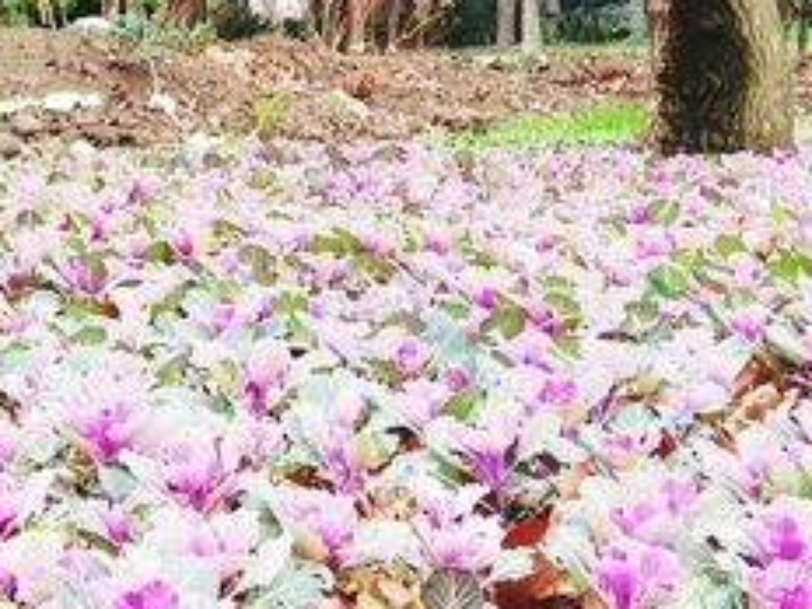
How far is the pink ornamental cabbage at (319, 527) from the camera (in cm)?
161.7
